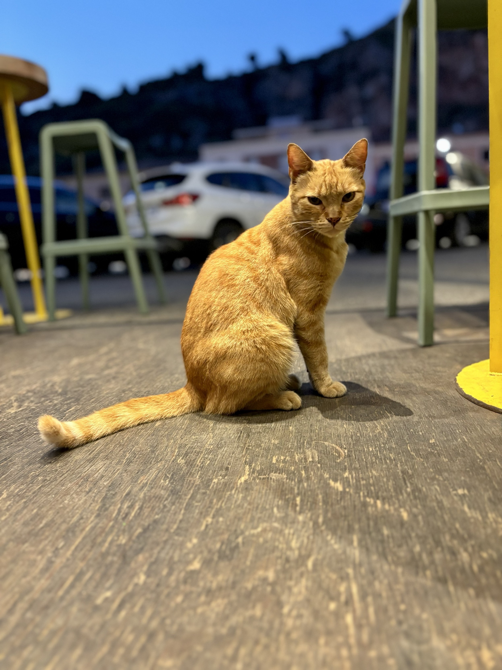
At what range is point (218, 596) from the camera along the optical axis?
0.69 meters

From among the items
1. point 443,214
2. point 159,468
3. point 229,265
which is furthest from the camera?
point 443,214

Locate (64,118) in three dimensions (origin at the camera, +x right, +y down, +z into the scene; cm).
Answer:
(-811, -941, 2152)

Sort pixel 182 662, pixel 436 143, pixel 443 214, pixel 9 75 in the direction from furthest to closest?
pixel 443 214, pixel 9 75, pixel 436 143, pixel 182 662

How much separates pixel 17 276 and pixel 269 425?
27.1ft

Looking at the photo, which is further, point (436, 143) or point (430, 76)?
point (436, 143)

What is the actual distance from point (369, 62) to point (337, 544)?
25838 mm

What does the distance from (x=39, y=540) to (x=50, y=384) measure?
1.08 meters

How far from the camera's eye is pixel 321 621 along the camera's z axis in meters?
0.64

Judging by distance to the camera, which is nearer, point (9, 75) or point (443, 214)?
point (9, 75)

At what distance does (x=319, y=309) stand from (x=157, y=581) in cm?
91

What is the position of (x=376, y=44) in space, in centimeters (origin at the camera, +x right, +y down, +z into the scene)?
(584, -1350, 2297)

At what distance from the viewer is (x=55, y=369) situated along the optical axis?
208 centimetres

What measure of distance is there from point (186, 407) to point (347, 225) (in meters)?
0.69

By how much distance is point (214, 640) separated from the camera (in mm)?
617

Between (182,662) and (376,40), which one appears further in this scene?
(376,40)

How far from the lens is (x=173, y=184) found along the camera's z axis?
6039 millimetres

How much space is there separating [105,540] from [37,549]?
0.11 meters

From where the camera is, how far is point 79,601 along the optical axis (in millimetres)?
702

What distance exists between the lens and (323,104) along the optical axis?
2297 centimetres

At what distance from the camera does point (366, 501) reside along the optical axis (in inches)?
35.6

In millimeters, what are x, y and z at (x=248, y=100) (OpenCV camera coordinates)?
(-128, -11041, 23250)

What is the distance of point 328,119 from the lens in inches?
870
